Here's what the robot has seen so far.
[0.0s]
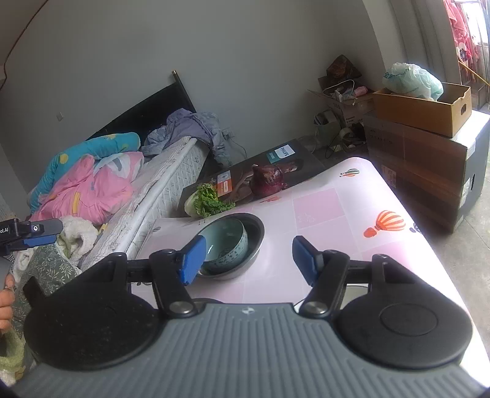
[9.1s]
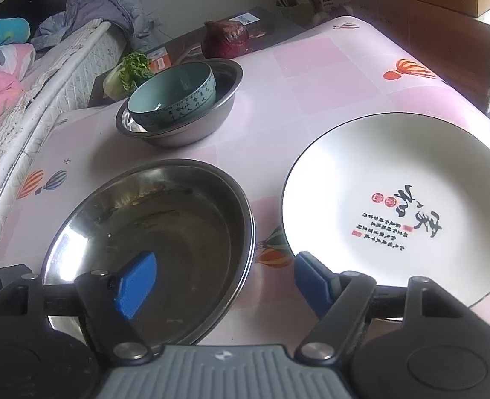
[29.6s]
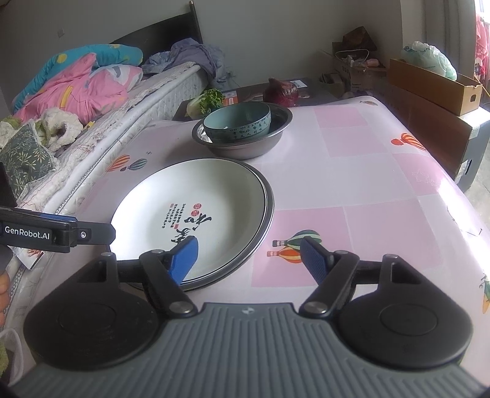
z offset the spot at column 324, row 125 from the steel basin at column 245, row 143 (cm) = 10
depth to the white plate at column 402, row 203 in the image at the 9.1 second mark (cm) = 24
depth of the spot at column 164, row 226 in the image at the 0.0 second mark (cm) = 72
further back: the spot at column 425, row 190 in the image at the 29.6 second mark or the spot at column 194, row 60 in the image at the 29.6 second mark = spot at column 194, row 60 in the image at the 29.6 second mark
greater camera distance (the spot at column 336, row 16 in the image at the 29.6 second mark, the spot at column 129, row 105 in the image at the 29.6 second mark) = spot at column 336, row 16 in the image at the 29.6 second mark
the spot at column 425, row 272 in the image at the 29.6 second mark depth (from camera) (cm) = 16
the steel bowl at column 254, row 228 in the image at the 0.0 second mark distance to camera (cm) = 45
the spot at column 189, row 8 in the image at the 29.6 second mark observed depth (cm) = 139
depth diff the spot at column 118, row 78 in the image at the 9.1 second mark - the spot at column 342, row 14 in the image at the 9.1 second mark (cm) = -71
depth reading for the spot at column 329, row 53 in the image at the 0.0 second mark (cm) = 154
